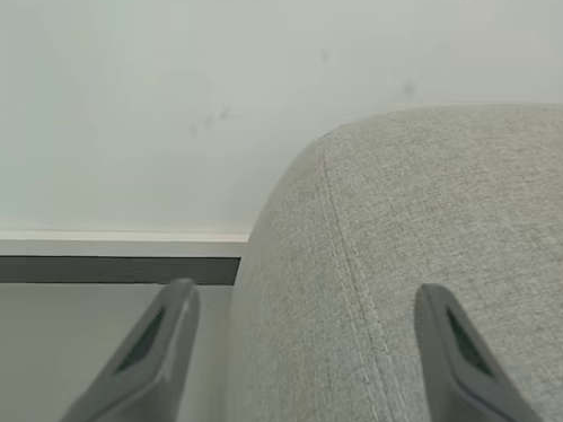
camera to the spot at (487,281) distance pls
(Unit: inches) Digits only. 6.7
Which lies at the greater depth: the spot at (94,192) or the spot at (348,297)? spot at (94,192)
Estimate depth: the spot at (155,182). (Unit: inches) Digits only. 22.9
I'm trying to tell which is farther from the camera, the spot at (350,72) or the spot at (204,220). spot at (204,220)
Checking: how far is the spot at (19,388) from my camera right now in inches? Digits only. 20.2
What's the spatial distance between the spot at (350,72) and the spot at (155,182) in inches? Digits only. 8.9
